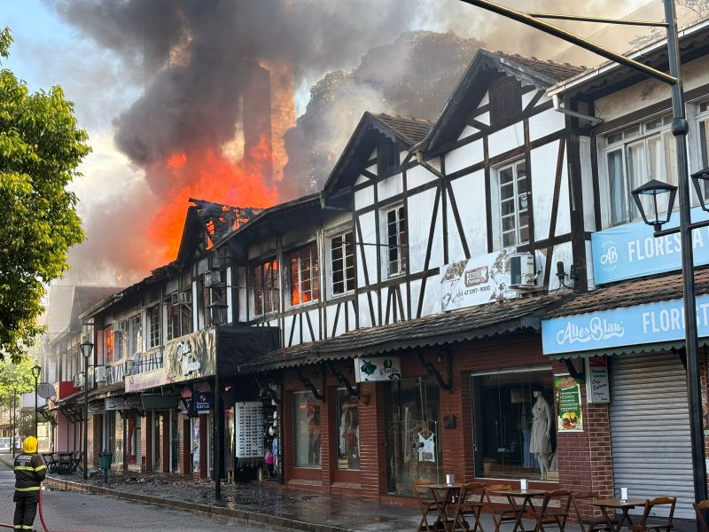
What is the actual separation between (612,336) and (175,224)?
35.5m

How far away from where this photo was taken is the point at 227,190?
47.8 m

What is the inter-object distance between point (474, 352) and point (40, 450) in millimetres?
59403

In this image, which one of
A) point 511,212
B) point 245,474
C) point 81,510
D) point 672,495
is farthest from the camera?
point 245,474

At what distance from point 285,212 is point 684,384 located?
11.6 meters

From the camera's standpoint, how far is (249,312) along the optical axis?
2627 cm

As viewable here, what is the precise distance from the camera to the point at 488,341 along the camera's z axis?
16.0m

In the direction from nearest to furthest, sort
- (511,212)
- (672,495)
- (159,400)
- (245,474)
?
(672,495) → (511,212) → (245,474) → (159,400)

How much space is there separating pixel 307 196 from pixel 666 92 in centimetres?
993

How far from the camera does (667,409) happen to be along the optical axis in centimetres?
1308

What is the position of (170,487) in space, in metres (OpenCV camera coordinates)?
(-5.01, 6.03, 25.56)

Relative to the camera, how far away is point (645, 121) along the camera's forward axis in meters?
13.7

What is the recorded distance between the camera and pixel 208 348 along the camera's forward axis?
24.0 meters

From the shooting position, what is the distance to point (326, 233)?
22.1 metres

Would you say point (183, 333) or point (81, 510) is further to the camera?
point (183, 333)

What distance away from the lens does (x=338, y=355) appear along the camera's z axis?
17.8 metres

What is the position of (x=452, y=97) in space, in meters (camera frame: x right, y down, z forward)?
(1.73, -2.99, 16.59)

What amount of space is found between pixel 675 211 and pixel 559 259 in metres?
2.27

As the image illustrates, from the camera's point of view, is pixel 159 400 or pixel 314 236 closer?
pixel 314 236

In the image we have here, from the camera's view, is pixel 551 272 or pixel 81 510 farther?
pixel 81 510

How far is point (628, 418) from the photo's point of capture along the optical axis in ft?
44.8

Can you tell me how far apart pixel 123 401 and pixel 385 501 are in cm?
1943

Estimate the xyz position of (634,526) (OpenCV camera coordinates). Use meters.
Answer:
(3.21, 2.99, 10.77)
